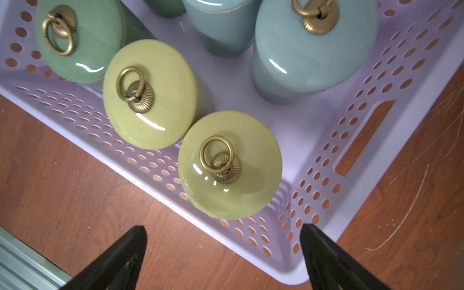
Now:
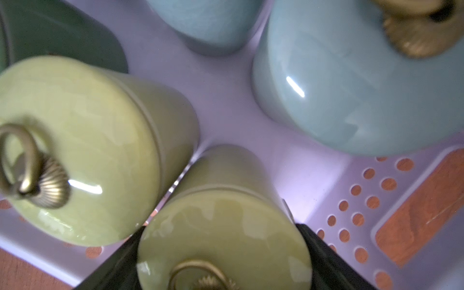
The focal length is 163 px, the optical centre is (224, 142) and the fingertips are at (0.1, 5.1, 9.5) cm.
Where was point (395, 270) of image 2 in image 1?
[343, 179]
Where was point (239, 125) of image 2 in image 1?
[243, 103]
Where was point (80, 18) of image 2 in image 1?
[143, 27]
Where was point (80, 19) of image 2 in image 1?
[143, 28]
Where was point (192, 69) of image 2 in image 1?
[212, 66]
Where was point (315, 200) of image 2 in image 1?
[300, 163]
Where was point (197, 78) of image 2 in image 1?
[215, 71]
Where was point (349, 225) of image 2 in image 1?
[320, 168]
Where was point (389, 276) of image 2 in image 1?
[339, 184]
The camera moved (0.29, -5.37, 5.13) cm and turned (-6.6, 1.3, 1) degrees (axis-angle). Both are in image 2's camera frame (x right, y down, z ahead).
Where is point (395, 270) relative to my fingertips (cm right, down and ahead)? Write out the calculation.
Match in image 1: (343, 179)
Lens distortion: small
Without the rotation = (343, 179) rotated by (6.6, -1.3, -1) degrees = (336, 157)
Shift in y = 157 - 270 = -113 px
Pixels from centre = 157 - 142 = 15 px
Depth = (focal length * move down - pixels from centre * move ahead) / shift = (163 * (-5.37) - 15 * 5.13) / (-113) = (-875.31 - 76.95) / (-113) = -952.26 / (-113) = 8.4 cm
Right of the camera ≈ 8.9 cm
Down from the camera ≈ 6.2 cm
From the fingertips = (right, down, depth) - fingertips = (8.9, 6.2, 8.4) - (0.1, 5.1, 9.5) = (8.8, 1.1, -1.1) cm
Would closing now pinch that exact spot? no
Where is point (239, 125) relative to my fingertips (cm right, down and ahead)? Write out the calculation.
Match in image 1: (243, 103)
Lens distortion: small
Without the rotation = (243, 103) rotated by (6.6, -1.3, -1) degrees = (239, 82)
Shift in y = 82 - 125 = -43 px
Pixels from centre = 82 - 142 = -60 px
Depth = (focal length * move down - pixels from centre * move ahead) / shift = (163 * (-5.37) - (-60) * 5.13) / (-43) = (-875.31 - (-307.8)) / (-43) = -567.51 / (-43) = 13.2 cm
Right of the camera = (x - centre x) * depth / focal length = (239 - 224) * 13.2 / 163 = 1.2 cm
Down from the camera = (y - centre y) * depth / focal length = (125 - 142) * 13.2 / 163 = -1.4 cm
From the fingertips = (right, down, depth) - fingertips = (1.2, -1.4, 13.2) - (0.1, 5.1, 9.5) = (1.1, -6.5, 3.7) cm
Would closing now pinch that exact spot? no
